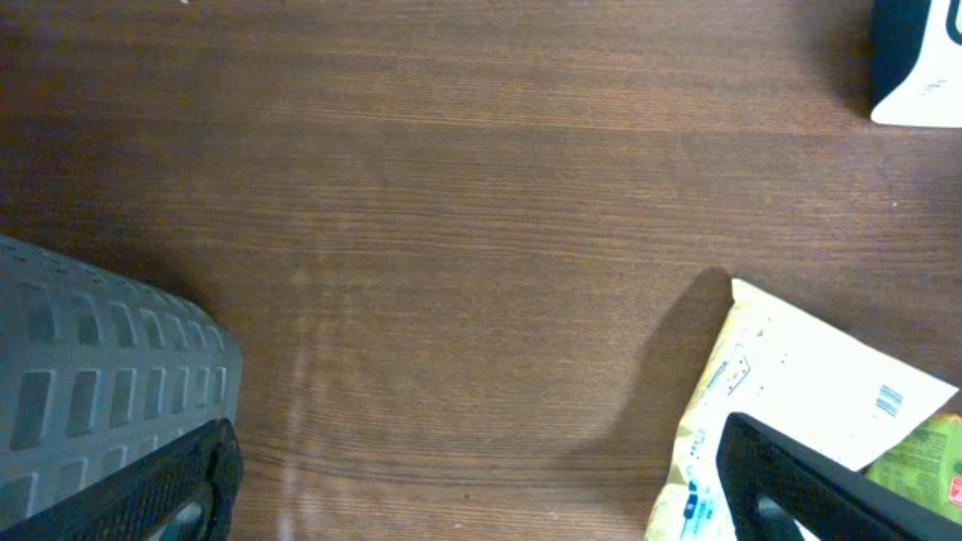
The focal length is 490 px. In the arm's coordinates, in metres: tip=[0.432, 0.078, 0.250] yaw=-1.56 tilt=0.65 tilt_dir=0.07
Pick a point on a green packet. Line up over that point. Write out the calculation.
Green packet: pixel (917, 471)
Spot straight below the gripper: (498, 388)
Error right in the image ≈ 0.249 m
Error up in the image ≈ -0.044 m
Image right, in the arm's axes = (cos(yaw), sin(yaw)) = (cos(-1.56), sin(-1.56)) = (0.011, -1.000)
Image up, in the arm's axes = (-sin(yaw), cos(yaw)) = (1.000, 0.011)
Move = error right × image right + error up × image up = 0.249 × (0.011, -1.000) + (-0.044) × (1.000, 0.011) = (-0.041, -0.249) m
Target = tip + move = (0.432, 0.078) + (-0.041, -0.249) = (0.391, -0.171) m
Length of the move = √((-0.041)² + (-0.249)²) = 0.252 m
Already lined up (within 0.02 m)? 0.252 ≥ 0.02, so no
